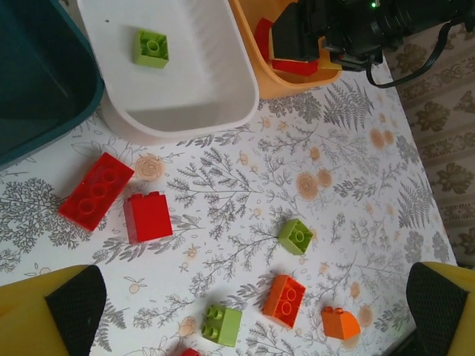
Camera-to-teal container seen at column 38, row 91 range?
Roughly 0.279 meters.
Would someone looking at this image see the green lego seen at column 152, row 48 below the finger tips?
No.
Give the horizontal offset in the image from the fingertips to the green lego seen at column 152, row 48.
0.108 meters left.
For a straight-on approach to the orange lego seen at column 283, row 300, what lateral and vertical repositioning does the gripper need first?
0.036 meters right / 0.216 meters down.
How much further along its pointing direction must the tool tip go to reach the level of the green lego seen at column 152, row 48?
Roughly 0.287 meters.
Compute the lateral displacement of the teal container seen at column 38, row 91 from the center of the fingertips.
0.193 meters left.
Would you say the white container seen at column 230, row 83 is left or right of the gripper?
Left.
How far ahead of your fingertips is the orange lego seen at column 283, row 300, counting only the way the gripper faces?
Roughly 0.177 meters.
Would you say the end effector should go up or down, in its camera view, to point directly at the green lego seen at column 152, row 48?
Up.
